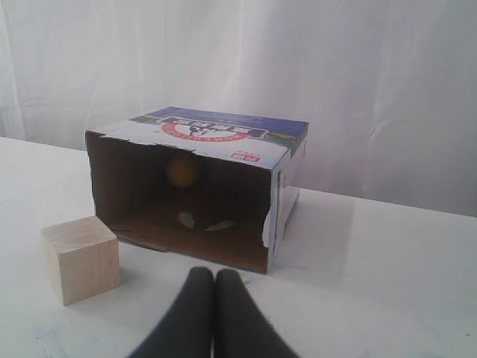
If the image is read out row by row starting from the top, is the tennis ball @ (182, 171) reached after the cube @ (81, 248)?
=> No
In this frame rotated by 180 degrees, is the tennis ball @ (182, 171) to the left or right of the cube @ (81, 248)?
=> Left
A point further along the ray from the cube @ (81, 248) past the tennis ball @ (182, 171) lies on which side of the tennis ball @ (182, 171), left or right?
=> Right
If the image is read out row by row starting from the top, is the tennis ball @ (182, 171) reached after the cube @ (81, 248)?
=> No
